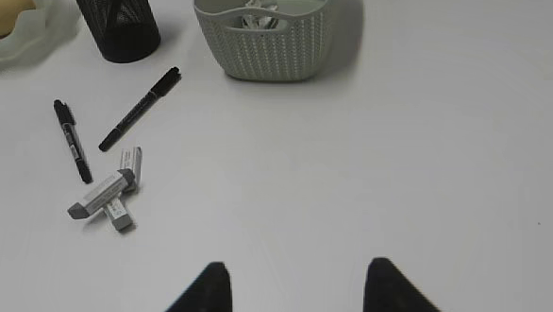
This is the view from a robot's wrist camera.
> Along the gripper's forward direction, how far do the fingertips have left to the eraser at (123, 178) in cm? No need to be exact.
Around 31 cm.
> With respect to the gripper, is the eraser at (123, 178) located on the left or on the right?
Left.
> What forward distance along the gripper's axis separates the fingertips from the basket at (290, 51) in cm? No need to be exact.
Around 41 cm.
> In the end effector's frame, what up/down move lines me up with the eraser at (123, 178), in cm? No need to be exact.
Down: 9 cm.
